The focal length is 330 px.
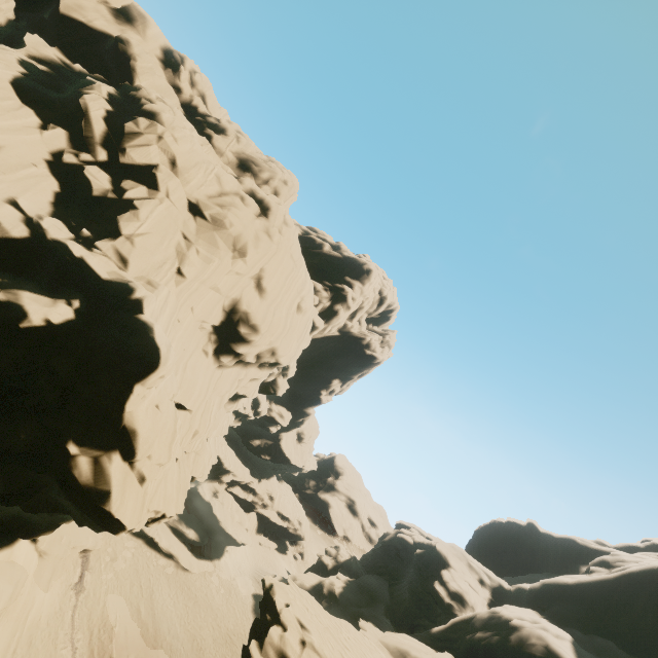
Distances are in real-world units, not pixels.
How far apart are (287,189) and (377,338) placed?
1144 inches

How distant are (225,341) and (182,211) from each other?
8.35 metres

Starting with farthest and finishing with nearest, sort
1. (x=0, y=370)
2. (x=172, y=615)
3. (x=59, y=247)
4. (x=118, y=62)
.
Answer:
(x=172, y=615) → (x=118, y=62) → (x=59, y=247) → (x=0, y=370)

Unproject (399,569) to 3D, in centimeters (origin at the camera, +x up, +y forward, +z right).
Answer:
(-3491, 4784, 1024)

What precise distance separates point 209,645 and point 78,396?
33.6 m

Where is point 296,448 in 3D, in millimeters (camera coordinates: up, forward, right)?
(-23323, 64062, -6306)

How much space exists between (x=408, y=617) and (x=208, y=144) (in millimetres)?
56122

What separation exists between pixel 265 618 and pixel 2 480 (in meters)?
11.9

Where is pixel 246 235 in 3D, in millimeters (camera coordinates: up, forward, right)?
(6103, 21578, -5428)

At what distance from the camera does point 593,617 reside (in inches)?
1330

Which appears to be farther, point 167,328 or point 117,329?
point 167,328

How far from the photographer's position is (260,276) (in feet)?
75.6

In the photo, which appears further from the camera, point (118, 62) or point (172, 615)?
point (172, 615)

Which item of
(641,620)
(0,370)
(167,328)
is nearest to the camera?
(0,370)

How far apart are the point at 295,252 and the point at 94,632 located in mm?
33575

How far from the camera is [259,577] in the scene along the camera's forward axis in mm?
43969

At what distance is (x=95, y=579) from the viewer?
94.0ft

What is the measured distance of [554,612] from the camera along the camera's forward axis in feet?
113

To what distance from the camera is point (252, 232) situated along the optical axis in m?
22.3

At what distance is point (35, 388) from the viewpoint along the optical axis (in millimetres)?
9680

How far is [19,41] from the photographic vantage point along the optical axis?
25.7 meters

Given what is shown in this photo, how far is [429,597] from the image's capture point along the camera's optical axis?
38.6 meters

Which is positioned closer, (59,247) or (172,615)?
(59,247)
